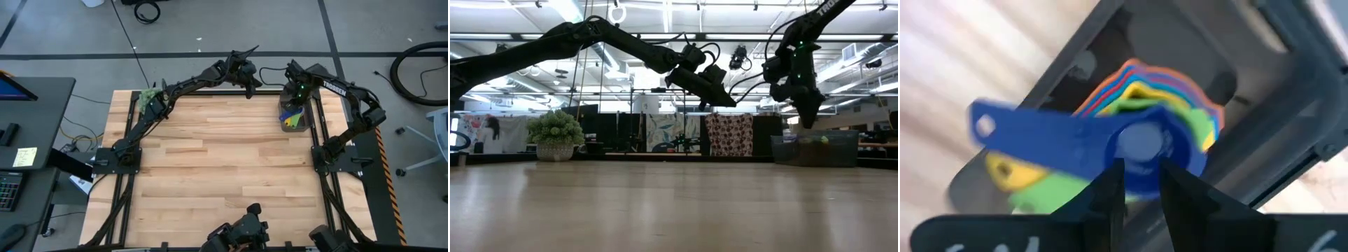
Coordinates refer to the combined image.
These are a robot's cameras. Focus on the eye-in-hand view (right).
> What does the arm have to do, in the gripper's frame, to bring its fingertips to the dark blue cup at pixel (1110, 142)? No need to be exact.
left by 2 centimeters / up by 0 centimeters / forward by 2 centimeters
